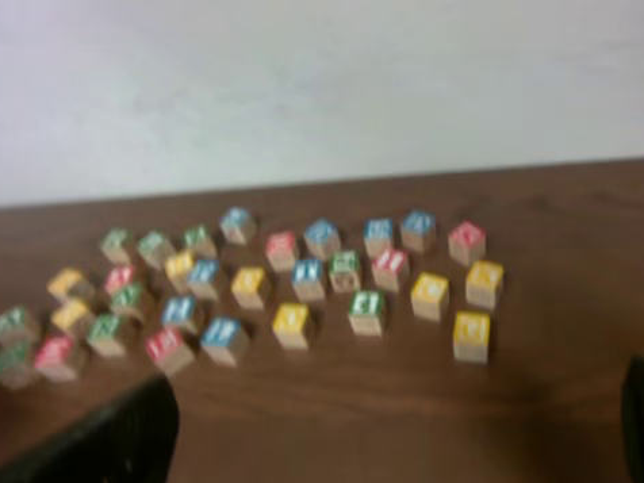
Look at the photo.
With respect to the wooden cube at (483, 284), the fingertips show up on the left side of the frame.
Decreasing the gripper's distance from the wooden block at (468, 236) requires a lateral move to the right.
